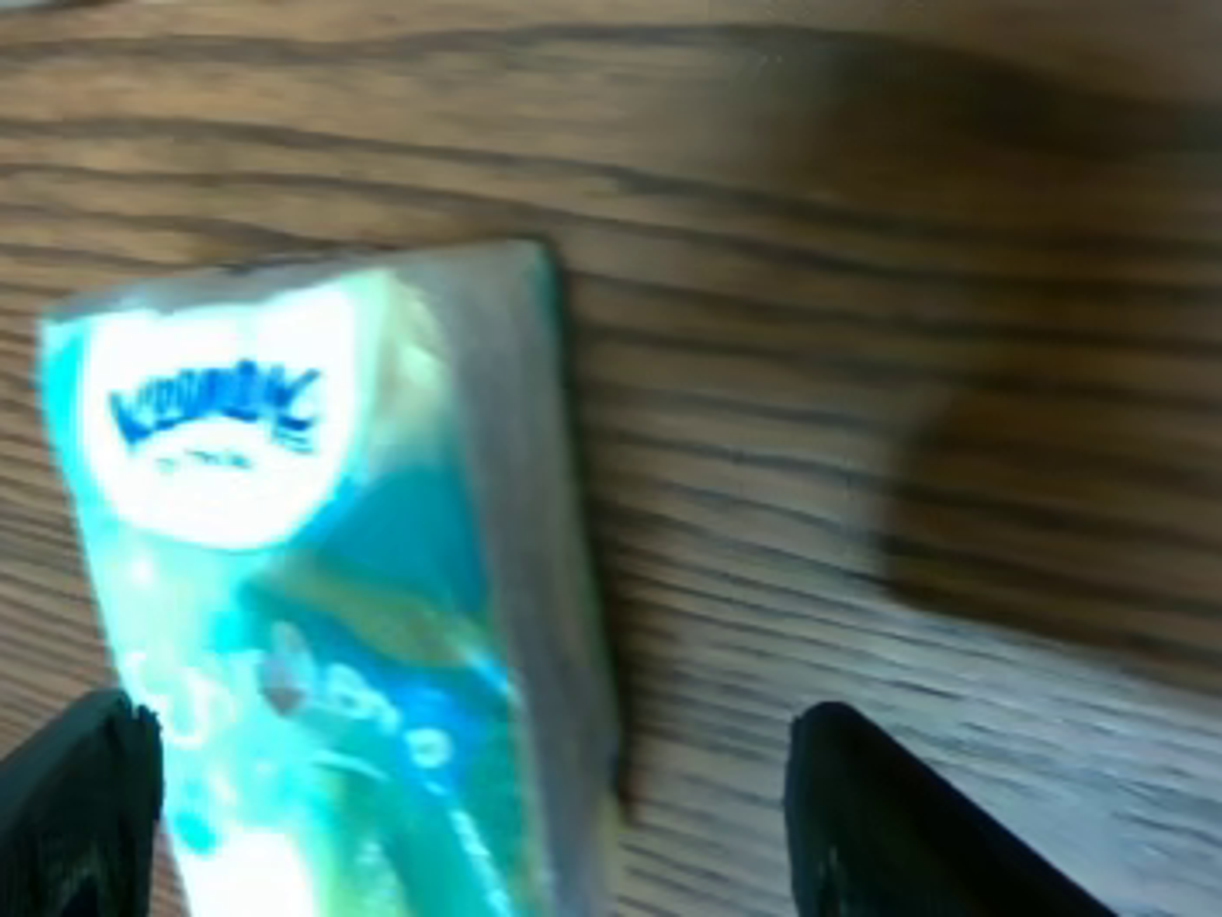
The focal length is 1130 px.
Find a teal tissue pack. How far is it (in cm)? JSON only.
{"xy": [303, 411], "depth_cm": 10.4}
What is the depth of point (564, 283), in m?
0.122
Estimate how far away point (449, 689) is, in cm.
10.6
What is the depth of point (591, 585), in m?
0.125
